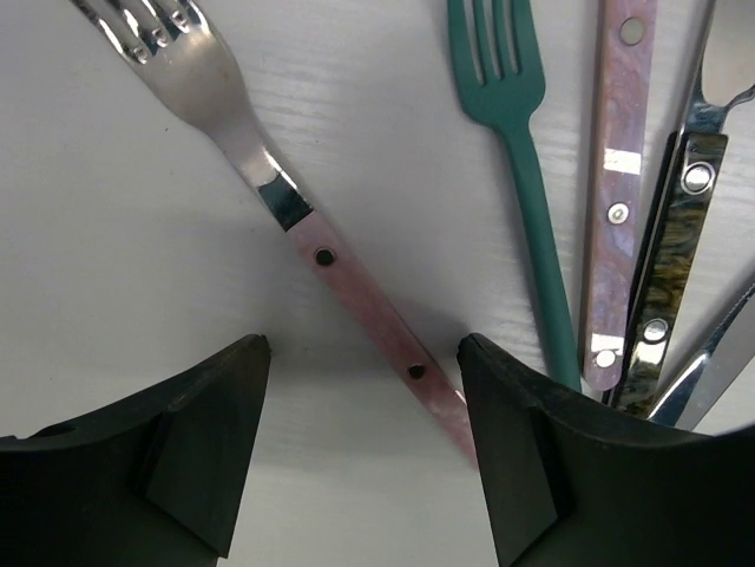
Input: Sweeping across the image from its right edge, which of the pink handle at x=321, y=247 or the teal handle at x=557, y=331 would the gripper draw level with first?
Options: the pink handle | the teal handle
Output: the teal handle
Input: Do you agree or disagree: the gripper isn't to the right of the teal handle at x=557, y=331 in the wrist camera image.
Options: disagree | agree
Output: agree
